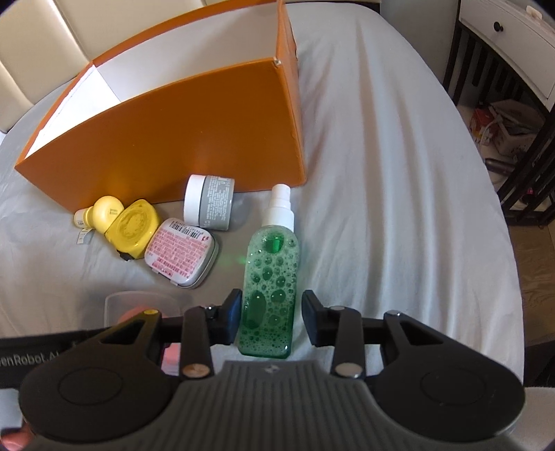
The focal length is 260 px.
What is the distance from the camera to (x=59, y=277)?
0.232 m

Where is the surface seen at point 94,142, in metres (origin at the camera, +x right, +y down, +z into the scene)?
(-0.138, -0.070, 0.157)

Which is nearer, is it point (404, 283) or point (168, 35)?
point (404, 283)

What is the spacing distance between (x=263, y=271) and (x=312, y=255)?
0.064 metres

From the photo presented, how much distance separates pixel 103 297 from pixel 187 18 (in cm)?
34.2

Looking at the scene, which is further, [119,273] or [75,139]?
[119,273]

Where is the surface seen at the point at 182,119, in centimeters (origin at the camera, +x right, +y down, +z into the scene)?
(-5.8, -7.2, 14.8)

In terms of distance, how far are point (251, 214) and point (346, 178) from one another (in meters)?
0.085

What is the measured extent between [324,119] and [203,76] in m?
0.160

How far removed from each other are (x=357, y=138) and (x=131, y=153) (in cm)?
20.1

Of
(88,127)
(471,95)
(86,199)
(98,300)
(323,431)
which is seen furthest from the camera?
(471,95)

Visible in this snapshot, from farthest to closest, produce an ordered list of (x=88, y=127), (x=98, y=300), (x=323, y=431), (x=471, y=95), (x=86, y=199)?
(x=471, y=95) → (x=86, y=199) → (x=98, y=300) → (x=88, y=127) → (x=323, y=431)

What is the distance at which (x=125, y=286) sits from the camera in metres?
0.208

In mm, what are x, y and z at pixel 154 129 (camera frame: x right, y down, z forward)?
(-81, -70, 154)

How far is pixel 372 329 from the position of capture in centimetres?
8.5

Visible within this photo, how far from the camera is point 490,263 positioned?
0.159 metres

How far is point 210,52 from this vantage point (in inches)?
11.31

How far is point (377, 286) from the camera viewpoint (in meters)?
0.169

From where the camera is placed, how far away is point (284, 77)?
125 millimetres

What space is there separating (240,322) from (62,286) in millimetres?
253

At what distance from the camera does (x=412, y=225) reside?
0.183 metres

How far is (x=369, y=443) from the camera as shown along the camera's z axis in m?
0.033

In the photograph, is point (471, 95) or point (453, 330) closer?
point (453, 330)
